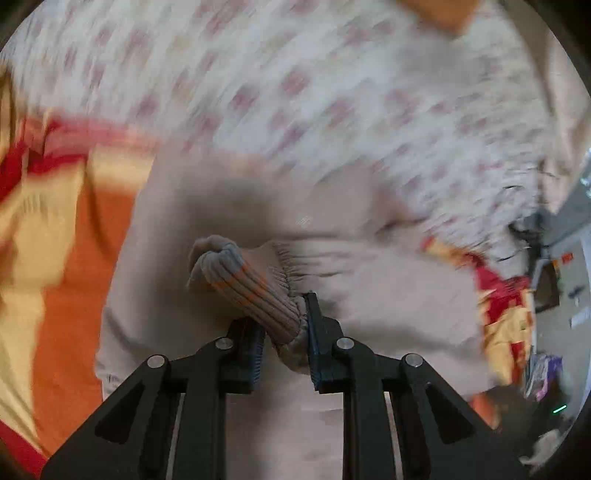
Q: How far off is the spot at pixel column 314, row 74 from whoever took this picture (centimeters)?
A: 20.4 centimeters.
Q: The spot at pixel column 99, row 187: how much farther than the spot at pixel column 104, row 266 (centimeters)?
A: 3.3 centimeters.
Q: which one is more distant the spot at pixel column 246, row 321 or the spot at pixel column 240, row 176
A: The spot at pixel column 240, row 176.
